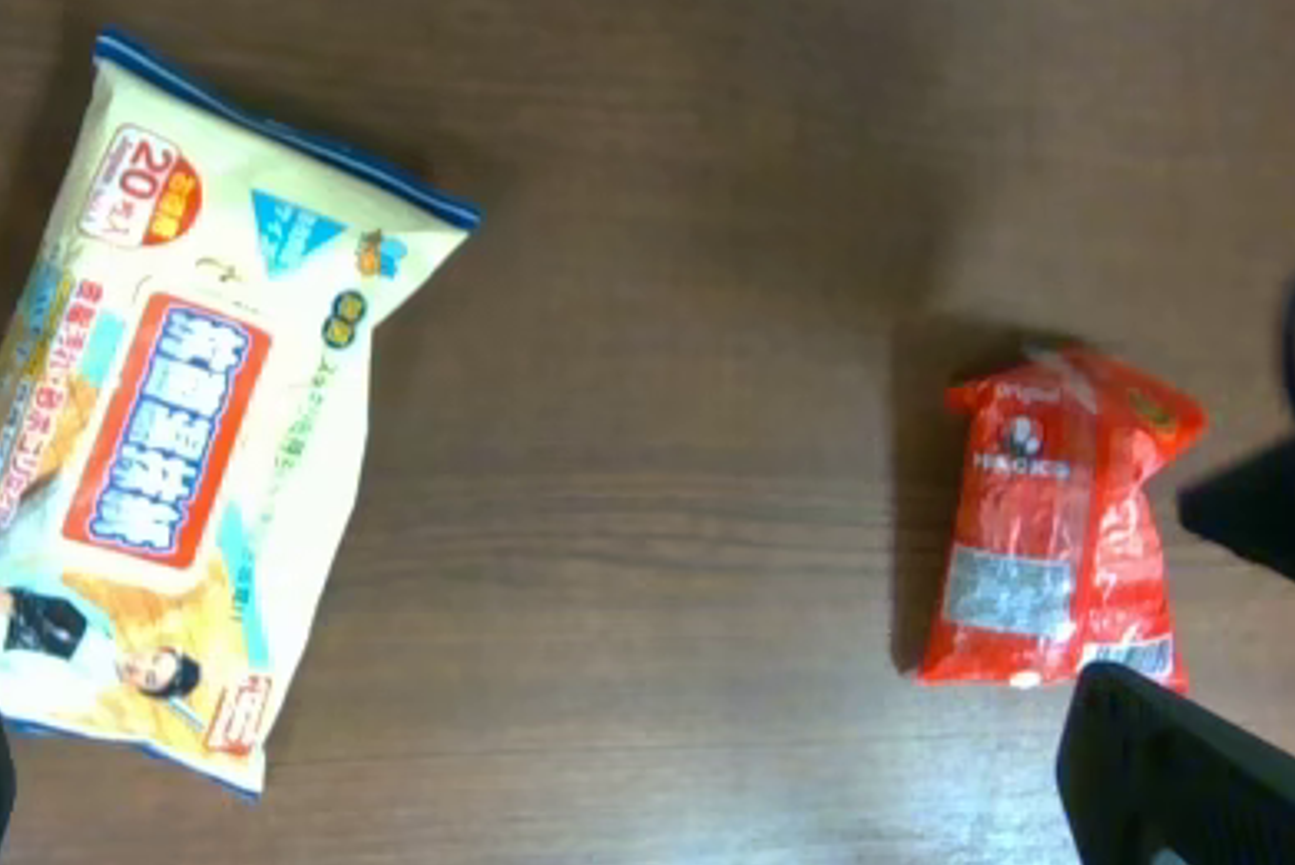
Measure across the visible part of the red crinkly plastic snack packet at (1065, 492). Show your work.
Actual size ≈ 13.4 cm
Endpoints: (1051, 680), (1076, 350)
Apparent size = sqrt((1076 - 1051)^2 + (680 - 350)^2) = 331 px
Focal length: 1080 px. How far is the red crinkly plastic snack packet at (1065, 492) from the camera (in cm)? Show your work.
Depth = focal length * actual size / apparent size = 1080 * 13.4 / 331 = 43.7 cm
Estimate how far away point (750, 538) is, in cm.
43.1
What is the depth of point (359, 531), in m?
0.394
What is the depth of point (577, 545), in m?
0.414
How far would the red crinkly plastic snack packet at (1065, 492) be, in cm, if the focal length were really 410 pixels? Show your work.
Depth = focal length * actual size / apparent size = 410 * 13.4 / 331 = 16.6 cm
